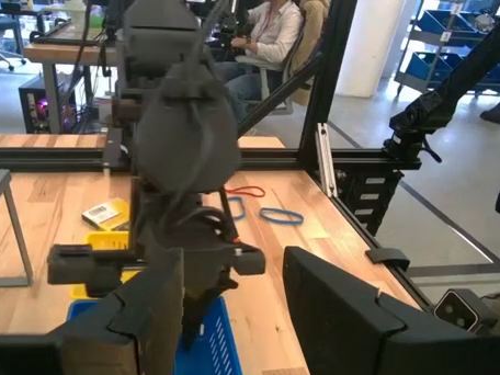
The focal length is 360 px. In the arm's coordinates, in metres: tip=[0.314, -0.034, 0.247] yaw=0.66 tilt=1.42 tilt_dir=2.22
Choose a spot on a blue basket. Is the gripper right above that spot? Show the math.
Blue basket: at (206, 367)
Where the gripper would land: below the image
Gap right in the image ~ 0.005 m
Gap up in the image ~ 0.145 m
Image right, in the arm's axes = (cos(yaw), sin(yaw)) = (cos(0.66), sin(0.66)) = (0.790, 0.613)
Image up, in the arm's axes = (-sin(yaw), cos(yaw)) = (-0.613, 0.790)
Move = gap right * image right + gap up * image up = 0.005 * (0.790, 0.613) + 0.145 * (-0.613, 0.790) = (-0.085, 0.118) m
New position = tip + move = (0.314, -0.034) + (-0.085, 0.118) = (0.229, 0.084) m
Length of the move = sqrt((-0.085)**2 + 0.118**2) = 0.145 m
Lined up (within 0.02 m)? 0.145 >= 0.02, so no
